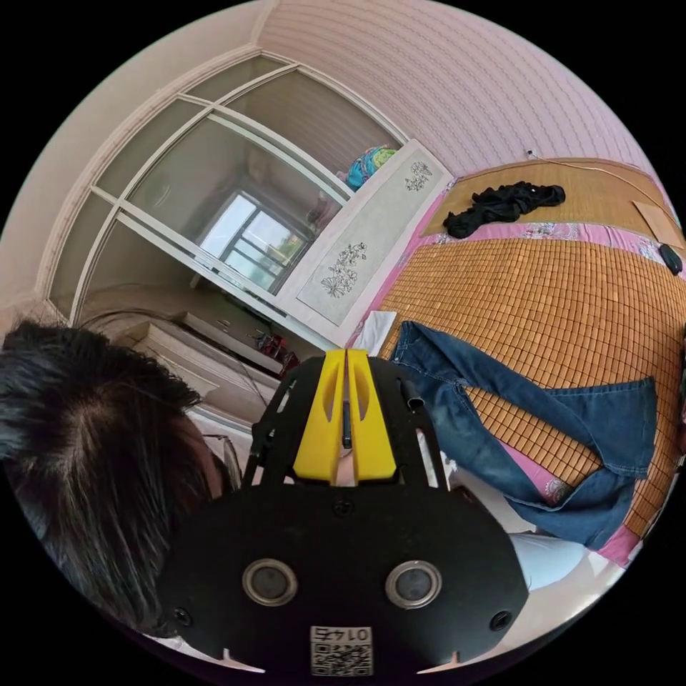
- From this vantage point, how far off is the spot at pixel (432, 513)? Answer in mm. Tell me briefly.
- Looks like 40 mm.
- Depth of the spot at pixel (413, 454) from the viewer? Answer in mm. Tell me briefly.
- The camera is 62 mm from the spot at pixel (413, 454).
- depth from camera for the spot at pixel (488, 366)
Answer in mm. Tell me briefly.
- Roughly 577 mm.
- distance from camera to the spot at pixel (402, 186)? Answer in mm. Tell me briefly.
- 1145 mm or so.
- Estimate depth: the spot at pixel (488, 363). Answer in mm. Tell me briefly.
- The spot at pixel (488, 363) sits about 582 mm away.
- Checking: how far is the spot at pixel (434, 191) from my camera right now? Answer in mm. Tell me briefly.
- Depth: 1236 mm.
